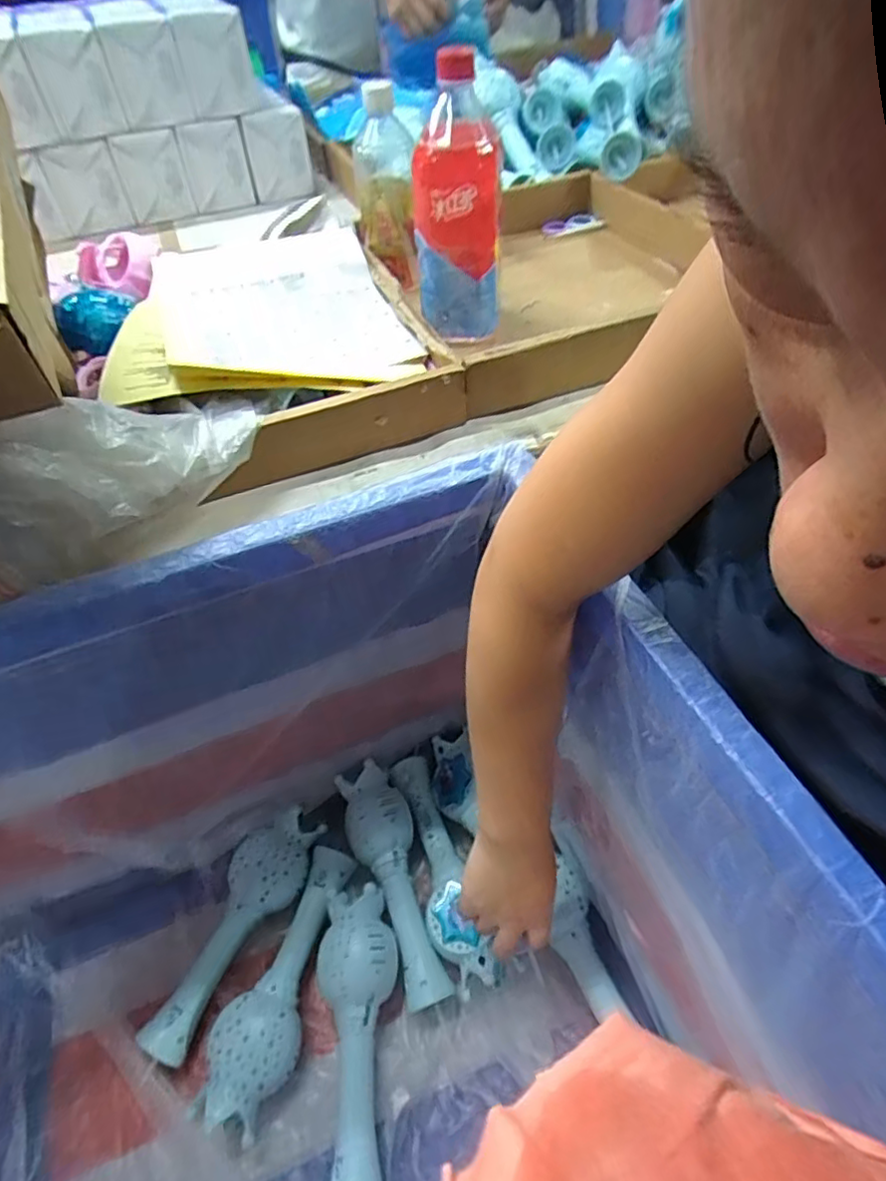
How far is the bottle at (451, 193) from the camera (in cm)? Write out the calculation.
Edges: (456, 46), (455, 342)
Physical span ≈ 27.2 cm
Span in the image = √((456 − 455)² + (342 − 46)²) = 296 px
Focal length ≈ 610 px
Distance = focal length × physical span / span in the image = 610 × 27.2 / 296 = 56.1 cm
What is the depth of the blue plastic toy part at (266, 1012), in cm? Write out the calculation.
Edges: (346, 854), (207, 1129)
Physical span ≈ 29.5 cm
Span in the image = √((346 − 207)² + (1129 − 854)²) = 308 px
Distance = focal length × physical span / span in the image = 610 × 29.5 / 308 = 58.4 cm
